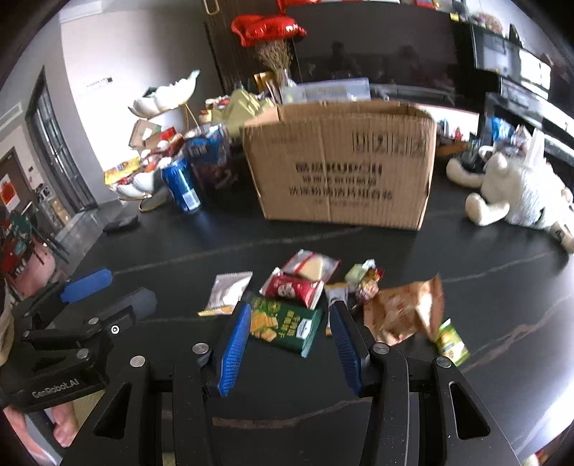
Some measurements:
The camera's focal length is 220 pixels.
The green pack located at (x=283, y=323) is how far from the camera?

The green pack located at (x=283, y=323) sits 211 millimetres from the camera.

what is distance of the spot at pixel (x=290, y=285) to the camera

The distance from the camera to the spot at pixel (x=290, y=285) is 230 millimetres.

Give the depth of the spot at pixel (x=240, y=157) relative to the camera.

In camera coordinates, the spot at pixel (x=240, y=157) has a depth of 409 millimetres.

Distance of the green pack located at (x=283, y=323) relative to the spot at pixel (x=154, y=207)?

The vector from the spot at pixel (x=154, y=207) to the green pack located at (x=283, y=323) has a length of 471 millimetres.

